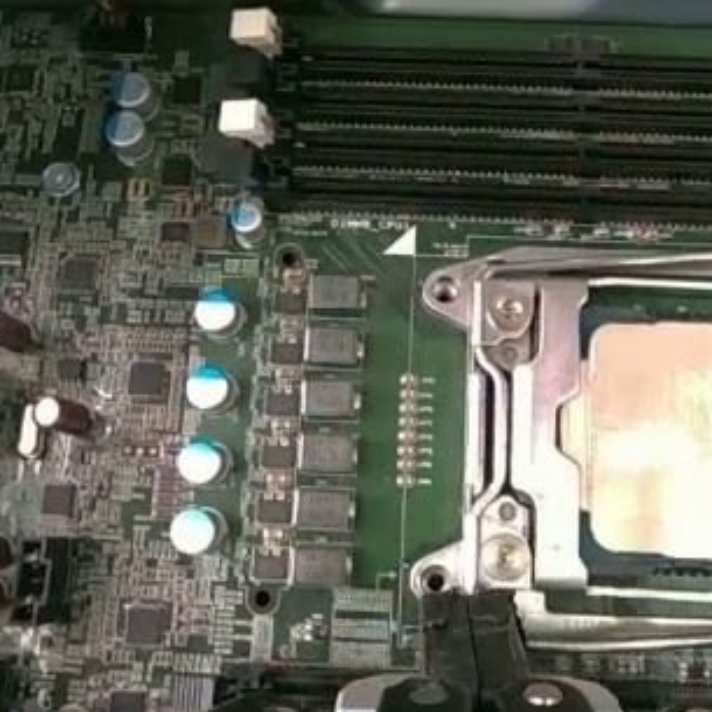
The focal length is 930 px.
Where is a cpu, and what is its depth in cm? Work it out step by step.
Position in the image: (694, 442)
Edges: (677, 555), (688, 322)
Size in pixels = sqrt((688 - 677)^2 + (555 - 322)^2) = 233 px
Actual size ≈ 4.3 cm
Depth = focal length * actual size / size in pixels = 930 * 4.3 / 233 = 17.2 cm
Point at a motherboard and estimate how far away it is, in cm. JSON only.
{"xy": [367, 400], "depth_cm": 18.2}
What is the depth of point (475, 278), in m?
0.187
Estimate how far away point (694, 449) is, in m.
0.171
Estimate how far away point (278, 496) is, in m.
0.176
